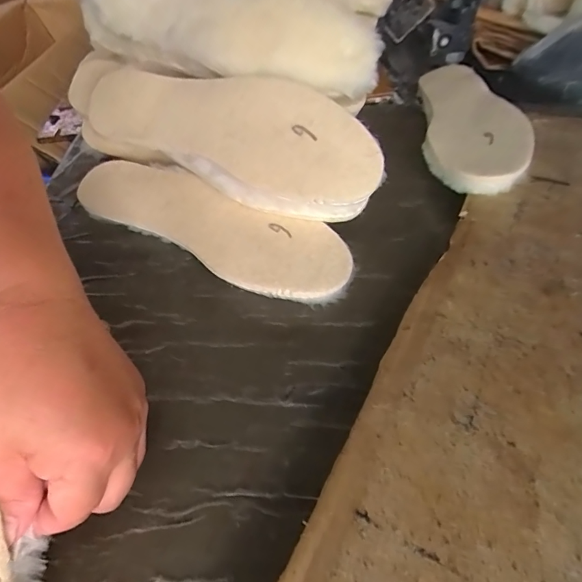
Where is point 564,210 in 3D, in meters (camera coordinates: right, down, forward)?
(0.228, -0.067, 0.339)

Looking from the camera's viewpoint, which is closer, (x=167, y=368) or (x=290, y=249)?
(x=167, y=368)

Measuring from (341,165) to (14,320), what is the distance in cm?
24.1

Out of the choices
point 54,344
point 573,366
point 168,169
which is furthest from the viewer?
point 168,169

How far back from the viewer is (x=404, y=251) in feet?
1.207

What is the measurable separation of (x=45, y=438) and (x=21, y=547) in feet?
0.250

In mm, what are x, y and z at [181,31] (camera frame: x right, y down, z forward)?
(-100, -237, 371)

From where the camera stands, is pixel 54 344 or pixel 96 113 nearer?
pixel 54 344

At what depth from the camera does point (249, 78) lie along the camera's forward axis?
13.91 inches

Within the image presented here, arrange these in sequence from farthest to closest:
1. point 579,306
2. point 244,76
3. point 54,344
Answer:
point 244,76
point 579,306
point 54,344

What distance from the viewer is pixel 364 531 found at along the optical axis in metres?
0.181

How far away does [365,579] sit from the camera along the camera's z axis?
0.550 feet

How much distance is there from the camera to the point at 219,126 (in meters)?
0.357

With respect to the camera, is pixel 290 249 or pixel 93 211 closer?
pixel 290 249

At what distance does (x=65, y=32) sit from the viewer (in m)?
1.063

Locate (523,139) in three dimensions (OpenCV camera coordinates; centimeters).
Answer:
(21.2, -13.8, 37.2)

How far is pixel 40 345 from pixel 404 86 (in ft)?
1.857

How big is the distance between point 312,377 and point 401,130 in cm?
32.6

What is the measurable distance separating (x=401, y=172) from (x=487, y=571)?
0.359 m

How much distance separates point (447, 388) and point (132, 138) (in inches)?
13.19

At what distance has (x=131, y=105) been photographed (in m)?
0.370

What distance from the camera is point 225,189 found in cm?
36.1

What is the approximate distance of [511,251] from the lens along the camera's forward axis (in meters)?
0.307
